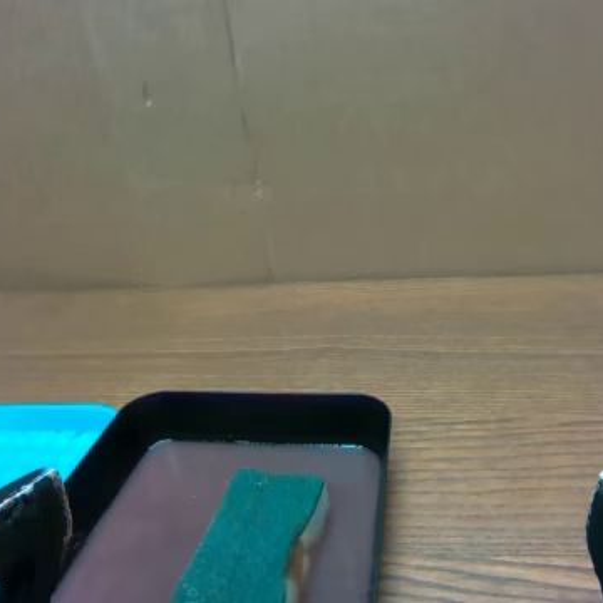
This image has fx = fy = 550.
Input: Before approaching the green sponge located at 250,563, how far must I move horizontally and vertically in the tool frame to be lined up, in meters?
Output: left 0.037 m and down 0.156 m
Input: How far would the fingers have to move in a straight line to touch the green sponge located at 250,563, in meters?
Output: 0.197 m
